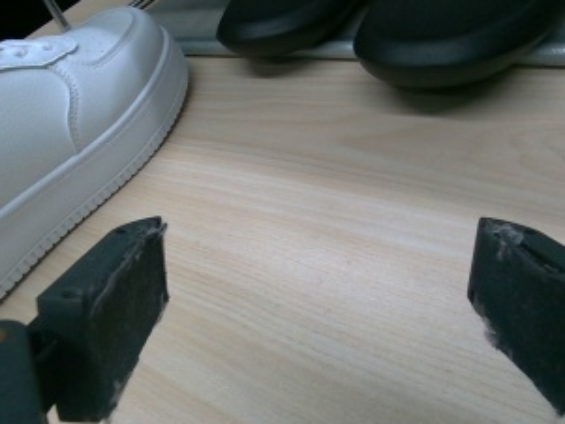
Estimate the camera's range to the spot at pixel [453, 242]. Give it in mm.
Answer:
Approximately 151 mm
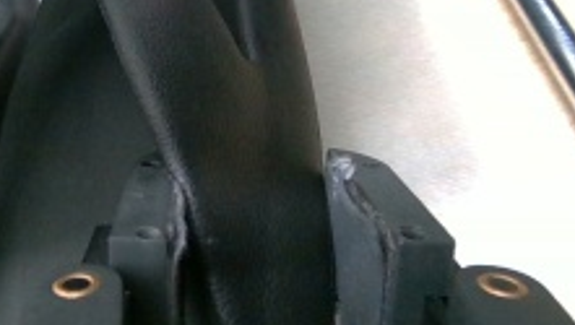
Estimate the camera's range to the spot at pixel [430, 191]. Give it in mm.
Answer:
Approximately 150 mm
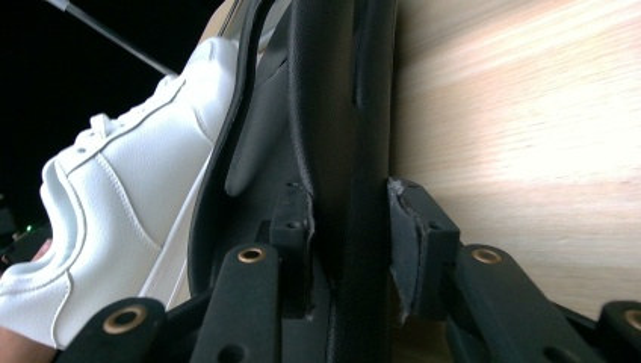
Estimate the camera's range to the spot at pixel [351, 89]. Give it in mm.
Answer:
Approximately 111 mm
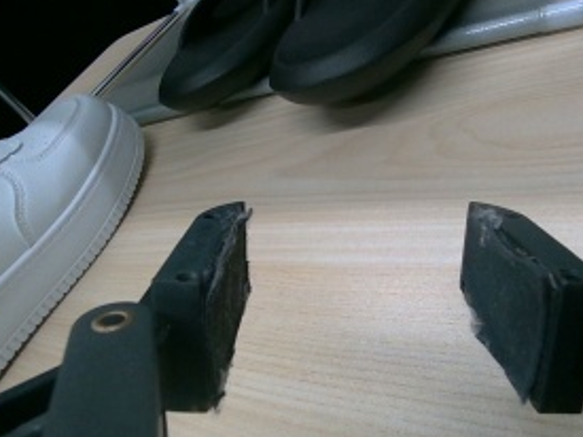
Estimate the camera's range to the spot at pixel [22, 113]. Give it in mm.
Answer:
Approximately 451 mm
